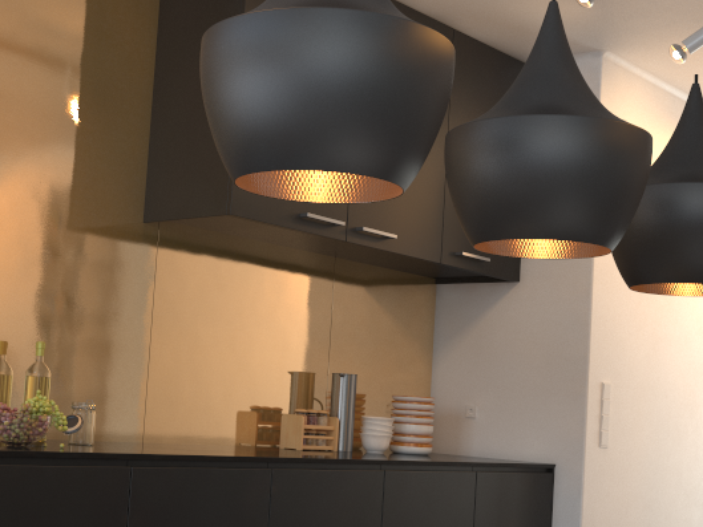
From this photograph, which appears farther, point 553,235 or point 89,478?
point 89,478

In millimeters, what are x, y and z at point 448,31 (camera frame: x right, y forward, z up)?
(420, 5277, 1018)

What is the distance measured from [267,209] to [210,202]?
0.22 metres

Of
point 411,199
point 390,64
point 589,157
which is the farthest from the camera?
point 411,199

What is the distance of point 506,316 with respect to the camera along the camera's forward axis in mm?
5697

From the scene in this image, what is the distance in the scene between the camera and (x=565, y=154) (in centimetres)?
226

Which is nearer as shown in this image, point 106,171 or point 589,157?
point 589,157

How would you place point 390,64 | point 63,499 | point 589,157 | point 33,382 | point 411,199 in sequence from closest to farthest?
1. point 390,64
2. point 589,157
3. point 63,499
4. point 33,382
5. point 411,199

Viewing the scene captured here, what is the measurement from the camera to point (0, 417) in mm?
3351

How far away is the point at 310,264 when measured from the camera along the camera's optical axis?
523 centimetres

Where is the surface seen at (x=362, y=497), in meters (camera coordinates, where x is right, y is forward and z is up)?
(0.04, 4.34, -0.87)

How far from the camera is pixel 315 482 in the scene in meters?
4.14

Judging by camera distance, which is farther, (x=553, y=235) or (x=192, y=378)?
(x=192, y=378)

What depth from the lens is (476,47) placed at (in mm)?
5447

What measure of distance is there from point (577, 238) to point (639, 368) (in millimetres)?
3645

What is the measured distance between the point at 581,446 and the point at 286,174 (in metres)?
3.63

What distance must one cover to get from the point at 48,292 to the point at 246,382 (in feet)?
3.54

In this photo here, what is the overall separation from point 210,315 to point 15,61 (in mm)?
1296

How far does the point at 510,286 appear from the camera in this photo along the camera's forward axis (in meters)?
5.71

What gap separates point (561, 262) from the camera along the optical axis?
18.2ft

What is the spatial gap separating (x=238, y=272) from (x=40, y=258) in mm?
1005

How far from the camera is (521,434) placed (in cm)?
556

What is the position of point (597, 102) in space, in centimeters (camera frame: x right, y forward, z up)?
(48, 240, 32)
